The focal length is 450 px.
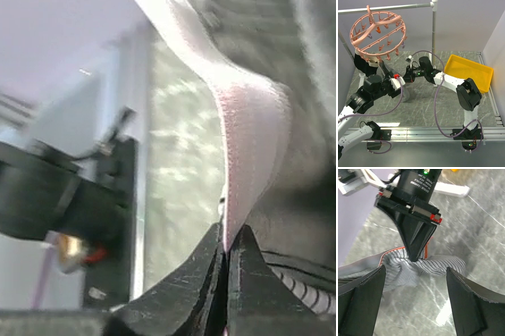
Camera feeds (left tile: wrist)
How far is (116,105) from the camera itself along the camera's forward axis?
0.62 meters

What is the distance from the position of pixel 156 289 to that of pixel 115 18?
61.5 cm

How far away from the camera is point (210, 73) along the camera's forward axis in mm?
117

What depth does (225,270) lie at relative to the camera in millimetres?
104

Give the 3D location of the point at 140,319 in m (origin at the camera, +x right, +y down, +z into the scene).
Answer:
(-0.004, 0.024, 0.073)

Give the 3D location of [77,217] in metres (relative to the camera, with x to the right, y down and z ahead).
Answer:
(-0.086, 0.049, 0.459)

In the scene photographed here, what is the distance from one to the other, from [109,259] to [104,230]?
0.04 metres

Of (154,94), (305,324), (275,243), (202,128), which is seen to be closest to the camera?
(305,324)

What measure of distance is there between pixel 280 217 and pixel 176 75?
420 millimetres

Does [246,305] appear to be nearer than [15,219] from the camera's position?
Yes

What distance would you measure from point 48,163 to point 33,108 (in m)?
0.41

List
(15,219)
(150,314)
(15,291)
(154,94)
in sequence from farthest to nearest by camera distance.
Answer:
(15,291) > (154,94) > (15,219) > (150,314)

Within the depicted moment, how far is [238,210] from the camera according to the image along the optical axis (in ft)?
0.40

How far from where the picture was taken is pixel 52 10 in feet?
2.13

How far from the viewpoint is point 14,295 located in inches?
24.22

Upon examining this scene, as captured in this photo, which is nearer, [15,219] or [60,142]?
[15,219]

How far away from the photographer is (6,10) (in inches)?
25.65

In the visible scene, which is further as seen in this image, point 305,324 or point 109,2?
point 109,2

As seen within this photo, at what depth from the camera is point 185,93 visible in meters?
0.53

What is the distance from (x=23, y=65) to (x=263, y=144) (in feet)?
2.23

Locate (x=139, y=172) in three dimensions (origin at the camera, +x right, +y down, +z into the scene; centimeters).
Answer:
(-3.1, 0.5, 53.1)

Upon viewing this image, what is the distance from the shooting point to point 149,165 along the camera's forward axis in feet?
1.72

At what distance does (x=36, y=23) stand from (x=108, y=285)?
0.40m
